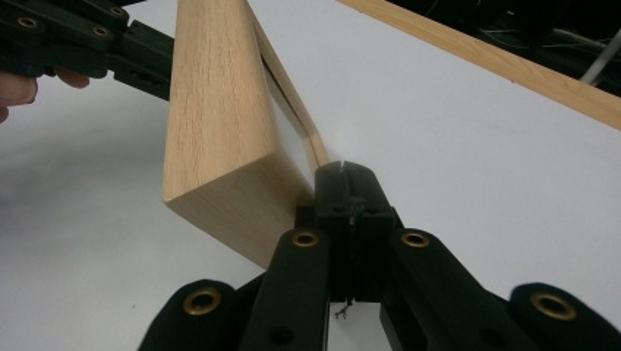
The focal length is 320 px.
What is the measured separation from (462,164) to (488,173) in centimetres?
1.9

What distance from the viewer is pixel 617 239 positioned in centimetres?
19.7

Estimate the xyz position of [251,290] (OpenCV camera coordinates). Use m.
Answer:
(-0.013, 0.025, 0.069)

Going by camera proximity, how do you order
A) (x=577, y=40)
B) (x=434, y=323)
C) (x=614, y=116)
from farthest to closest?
(x=577, y=40) > (x=614, y=116) > (x=434, y=323)

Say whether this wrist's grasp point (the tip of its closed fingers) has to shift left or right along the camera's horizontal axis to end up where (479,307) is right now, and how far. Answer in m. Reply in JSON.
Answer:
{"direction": "right", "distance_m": 0.020}

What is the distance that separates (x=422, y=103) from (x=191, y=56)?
0.233 metres

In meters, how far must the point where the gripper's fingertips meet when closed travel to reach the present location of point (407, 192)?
0.120

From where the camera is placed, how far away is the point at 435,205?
0.210 metres

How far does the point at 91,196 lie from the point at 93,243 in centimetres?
3.8

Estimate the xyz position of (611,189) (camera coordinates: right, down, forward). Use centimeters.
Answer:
(21.3, 0.9, 22.2)

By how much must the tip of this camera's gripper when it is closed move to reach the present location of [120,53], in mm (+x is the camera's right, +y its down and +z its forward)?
(-89, -61, 22)

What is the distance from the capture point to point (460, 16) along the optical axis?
1484 mm

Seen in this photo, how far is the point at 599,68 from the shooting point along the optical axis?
127.8 cm

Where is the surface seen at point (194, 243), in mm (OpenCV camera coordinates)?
(-69, 40, 190)

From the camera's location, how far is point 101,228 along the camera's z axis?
19.4cm

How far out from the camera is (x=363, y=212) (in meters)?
0.079

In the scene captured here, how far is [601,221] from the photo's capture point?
205 mm

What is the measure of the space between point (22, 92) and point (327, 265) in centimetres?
13.9

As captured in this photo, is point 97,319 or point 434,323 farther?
point 97,319

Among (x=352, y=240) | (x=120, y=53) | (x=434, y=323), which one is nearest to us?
(x=434, y=323)

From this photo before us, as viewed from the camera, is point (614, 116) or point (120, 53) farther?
point (614, 116)

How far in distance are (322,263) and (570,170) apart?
25.5cm

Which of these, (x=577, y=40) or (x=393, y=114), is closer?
(x=393, y=114)

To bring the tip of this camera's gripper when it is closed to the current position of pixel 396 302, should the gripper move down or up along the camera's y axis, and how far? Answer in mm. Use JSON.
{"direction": "down", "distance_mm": 21}

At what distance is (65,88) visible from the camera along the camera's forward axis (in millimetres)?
285

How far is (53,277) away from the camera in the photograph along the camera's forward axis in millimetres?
174
